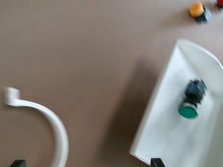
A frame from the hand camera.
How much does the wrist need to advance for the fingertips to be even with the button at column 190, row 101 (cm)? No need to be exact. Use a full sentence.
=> In the pointing direction, the distance still to close between the jaws and the button at column 190, row 101 is 27 cm.
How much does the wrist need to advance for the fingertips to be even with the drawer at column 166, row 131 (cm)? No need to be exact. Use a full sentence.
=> In the pointing direction, the distance still to close between the jaws and the drawer at column 166, row 131 is 24 cm.
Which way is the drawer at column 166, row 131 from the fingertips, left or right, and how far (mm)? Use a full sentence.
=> The left/right gap between the gripper fingers and the drawer at column 166, row 131 measures 135 mm to the right.
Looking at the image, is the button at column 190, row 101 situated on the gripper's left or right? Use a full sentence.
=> The side of the gripper that the button at column 190, row 101 is on is the right.
